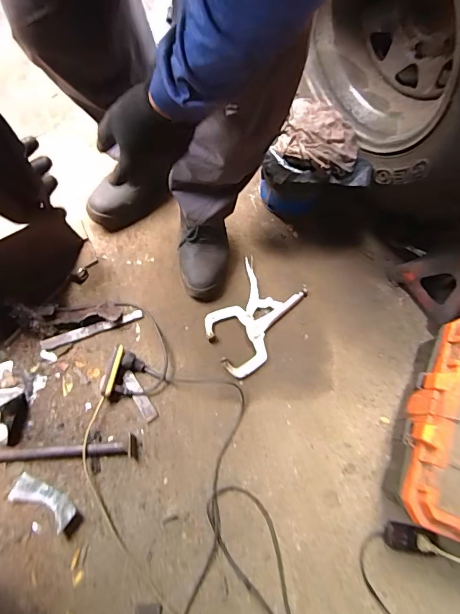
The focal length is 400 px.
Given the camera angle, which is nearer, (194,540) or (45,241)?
(194,540)

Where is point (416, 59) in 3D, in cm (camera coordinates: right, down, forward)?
(38.7, -51.2, 83.3)

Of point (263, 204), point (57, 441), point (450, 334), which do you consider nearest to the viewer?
point (450, 334)

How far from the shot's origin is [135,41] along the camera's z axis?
2.133ft

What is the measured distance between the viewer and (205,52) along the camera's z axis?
0.351 m

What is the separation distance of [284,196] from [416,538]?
75.6cm

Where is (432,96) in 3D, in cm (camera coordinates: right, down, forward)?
(41.6, -43.4, 82.8)

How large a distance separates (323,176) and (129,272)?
1.644 ft

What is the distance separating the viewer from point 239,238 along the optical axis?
1.012m

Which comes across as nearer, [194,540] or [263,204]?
[194,540]

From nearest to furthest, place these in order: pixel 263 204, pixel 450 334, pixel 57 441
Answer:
pixel 450 334 → pixel 57 441 → pixel 263 204

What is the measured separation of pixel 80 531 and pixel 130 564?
122 millimetres

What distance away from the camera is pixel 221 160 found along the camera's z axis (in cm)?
63.1

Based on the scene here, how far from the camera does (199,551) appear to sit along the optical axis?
2.717 ft

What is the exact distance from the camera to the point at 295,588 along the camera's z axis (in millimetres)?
819

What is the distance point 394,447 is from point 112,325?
689 mm

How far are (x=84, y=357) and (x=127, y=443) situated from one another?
0.219 metres

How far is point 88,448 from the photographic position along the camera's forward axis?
33.81 inches

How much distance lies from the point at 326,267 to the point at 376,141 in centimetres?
30.2

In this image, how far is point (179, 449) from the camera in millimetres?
881

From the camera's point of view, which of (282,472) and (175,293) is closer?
(282,472)

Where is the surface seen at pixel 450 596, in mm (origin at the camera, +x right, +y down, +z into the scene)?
(453, 593, 833)

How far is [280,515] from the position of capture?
853 mm
